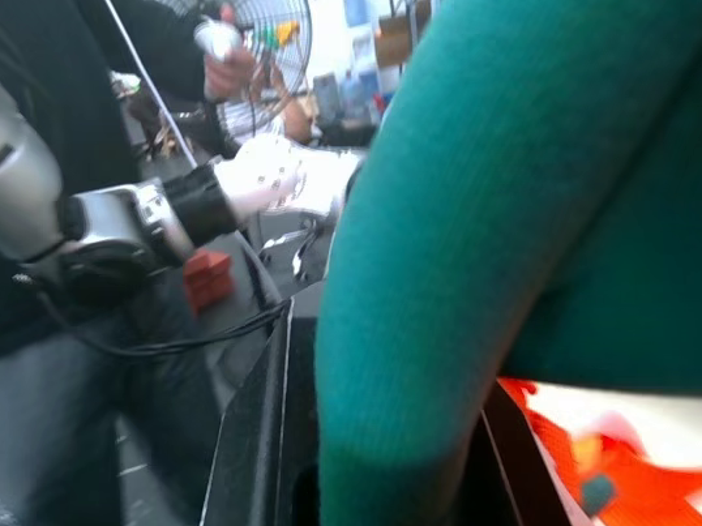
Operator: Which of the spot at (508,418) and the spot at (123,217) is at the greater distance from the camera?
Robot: the spot at (123,217)
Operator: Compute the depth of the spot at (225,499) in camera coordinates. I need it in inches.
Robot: about 2.3 in
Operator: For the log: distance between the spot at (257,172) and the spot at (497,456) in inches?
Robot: about 12.9 in
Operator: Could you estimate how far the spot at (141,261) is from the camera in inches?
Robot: about 13.4 in
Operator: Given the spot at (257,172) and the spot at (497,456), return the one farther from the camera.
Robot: the spot at (257,172)
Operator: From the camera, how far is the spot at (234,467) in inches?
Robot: about 2.4 in
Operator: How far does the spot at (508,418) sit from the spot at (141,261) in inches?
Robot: about 12.5 in
